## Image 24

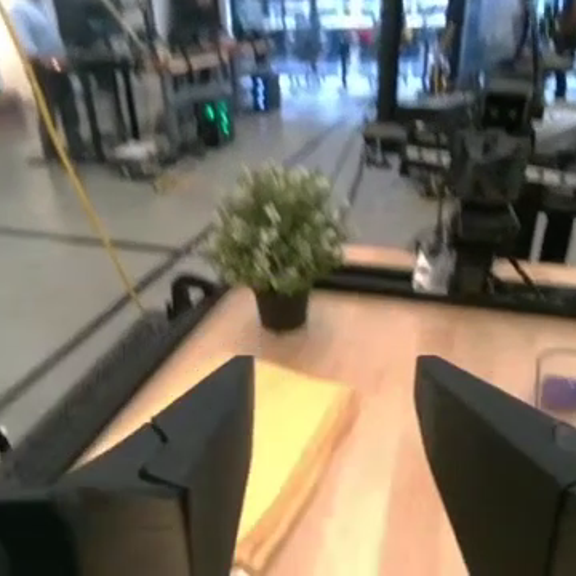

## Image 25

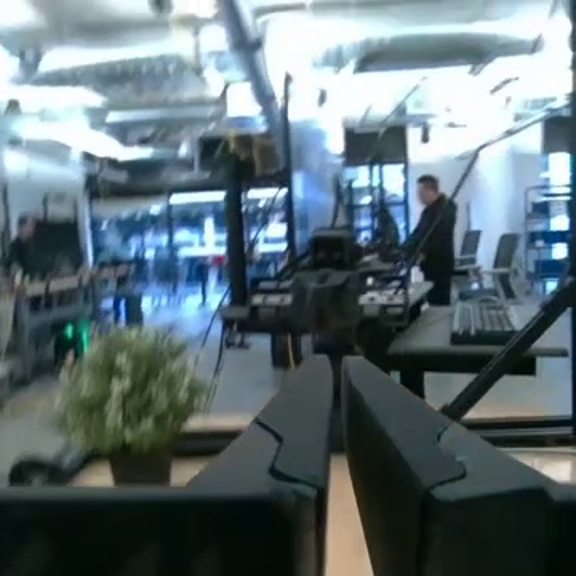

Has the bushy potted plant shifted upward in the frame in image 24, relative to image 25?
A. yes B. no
A
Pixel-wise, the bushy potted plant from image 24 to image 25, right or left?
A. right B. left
B
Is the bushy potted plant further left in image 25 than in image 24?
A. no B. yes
B
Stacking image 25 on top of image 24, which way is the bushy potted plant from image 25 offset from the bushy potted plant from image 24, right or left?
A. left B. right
A
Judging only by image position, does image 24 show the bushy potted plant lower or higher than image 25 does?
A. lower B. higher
B
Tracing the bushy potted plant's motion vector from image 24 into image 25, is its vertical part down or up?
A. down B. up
A
